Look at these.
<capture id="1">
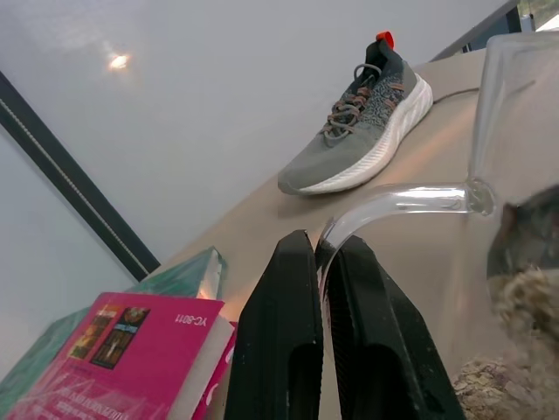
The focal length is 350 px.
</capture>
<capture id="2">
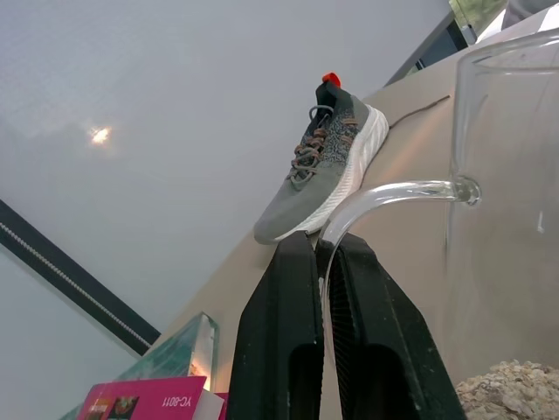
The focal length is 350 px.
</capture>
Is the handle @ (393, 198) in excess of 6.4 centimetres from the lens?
yes

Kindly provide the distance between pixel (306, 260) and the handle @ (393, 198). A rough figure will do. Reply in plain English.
Roughly 3 centimetres in a straight line.

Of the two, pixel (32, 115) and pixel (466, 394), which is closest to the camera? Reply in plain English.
Pixel (466, 394) is closer.

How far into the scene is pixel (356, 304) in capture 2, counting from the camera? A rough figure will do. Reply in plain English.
Close to 7 centimetres.

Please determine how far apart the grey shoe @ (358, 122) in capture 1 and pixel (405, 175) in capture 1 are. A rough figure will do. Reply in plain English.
Roughly 9 centimetres.

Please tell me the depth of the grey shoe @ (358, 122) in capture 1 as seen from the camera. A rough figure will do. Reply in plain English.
41 centimetres.

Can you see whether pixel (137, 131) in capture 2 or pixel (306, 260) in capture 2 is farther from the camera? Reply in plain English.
pixel (137, 131) in capture 2

